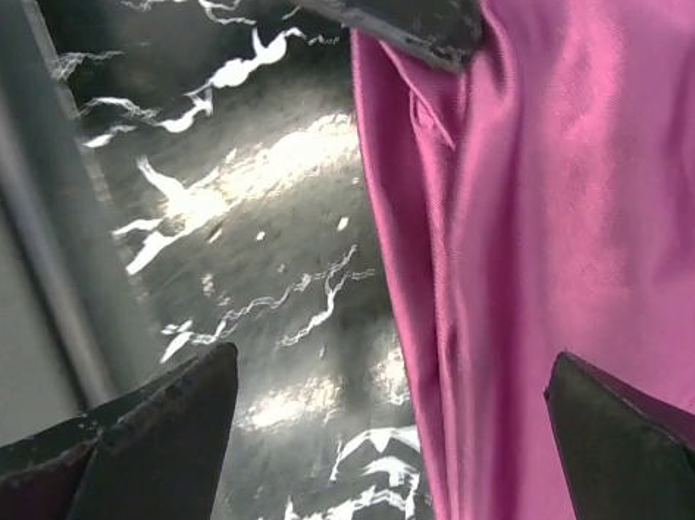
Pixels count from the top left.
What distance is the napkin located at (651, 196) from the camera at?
about 16.7 centimeters
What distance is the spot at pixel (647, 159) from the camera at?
about 16.5 centimeters
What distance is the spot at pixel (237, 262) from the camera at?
about 20.8 centimeters
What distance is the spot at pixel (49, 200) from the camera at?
about 22.7 centimeters
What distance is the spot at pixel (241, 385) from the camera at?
about 21.0 centimeters
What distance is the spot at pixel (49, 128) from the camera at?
about 22.5 centimeters
